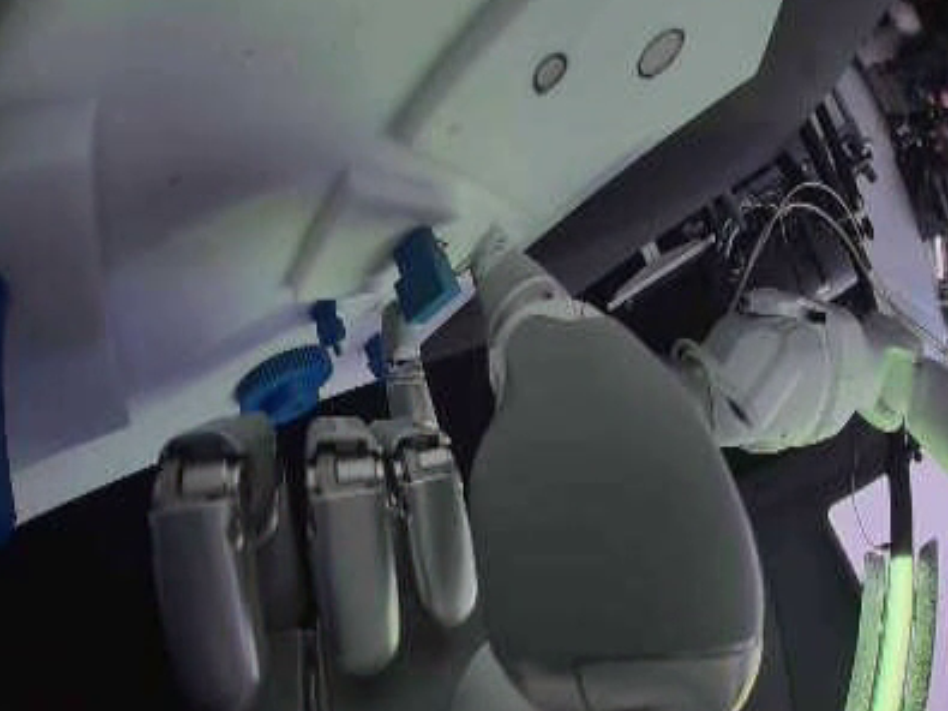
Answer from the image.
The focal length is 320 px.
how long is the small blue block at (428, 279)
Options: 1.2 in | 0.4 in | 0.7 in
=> 1.2 in
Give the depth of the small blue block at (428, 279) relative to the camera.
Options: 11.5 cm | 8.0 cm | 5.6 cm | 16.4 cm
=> 11.5 cm
